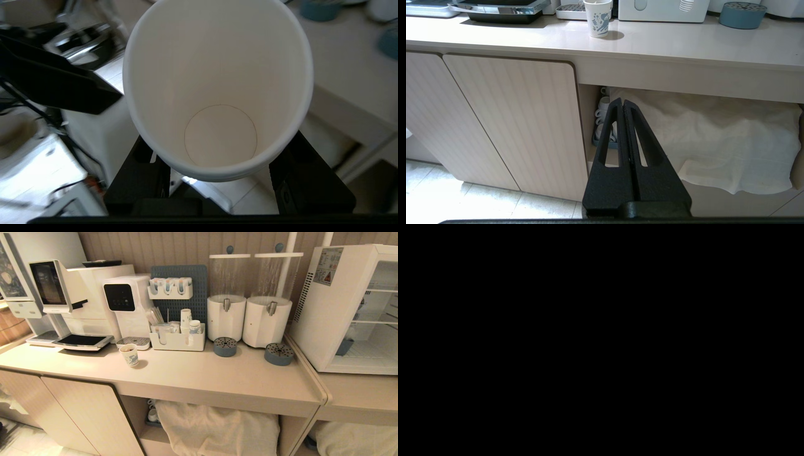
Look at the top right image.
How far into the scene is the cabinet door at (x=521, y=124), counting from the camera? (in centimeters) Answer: From where the picture was taken, the cabinet door at (x=521, y=124) is about 73.4 centimeters away.
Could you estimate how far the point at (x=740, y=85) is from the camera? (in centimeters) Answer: Along the camera's viewing axis, the point at (x=740, y=85) is 50.4 centimeters out.
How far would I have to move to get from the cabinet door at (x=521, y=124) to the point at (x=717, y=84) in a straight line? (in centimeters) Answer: Measured point to point, the cabinet door at (x=521, y=124) and the point at (x=717, y=84) are 63.7 centimeters apart.
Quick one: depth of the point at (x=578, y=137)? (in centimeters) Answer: The point at (x=578, y=137) sits 72.8 centimeters from the camera.
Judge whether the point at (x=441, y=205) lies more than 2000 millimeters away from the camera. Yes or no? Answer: No
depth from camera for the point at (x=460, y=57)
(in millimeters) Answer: The camera is separated from the point at (x=460, y=57) by 583 millimeters.
